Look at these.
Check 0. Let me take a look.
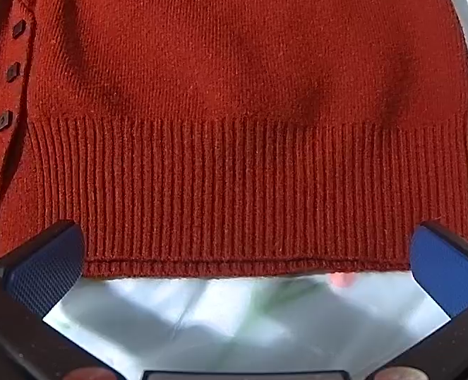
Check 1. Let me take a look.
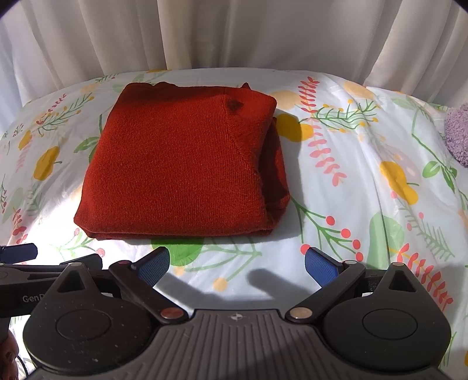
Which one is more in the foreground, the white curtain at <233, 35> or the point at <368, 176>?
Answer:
point at <368, 176>
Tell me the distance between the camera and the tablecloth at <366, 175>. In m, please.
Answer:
0.263
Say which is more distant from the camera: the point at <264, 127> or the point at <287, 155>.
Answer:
point at <287, 155>
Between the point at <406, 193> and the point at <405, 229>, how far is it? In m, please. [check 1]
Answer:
0.066
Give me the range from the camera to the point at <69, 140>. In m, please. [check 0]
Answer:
0.238
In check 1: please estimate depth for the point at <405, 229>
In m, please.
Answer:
0.212
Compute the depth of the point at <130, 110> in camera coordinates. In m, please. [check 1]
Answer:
0.249
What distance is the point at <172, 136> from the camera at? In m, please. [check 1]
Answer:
0.233
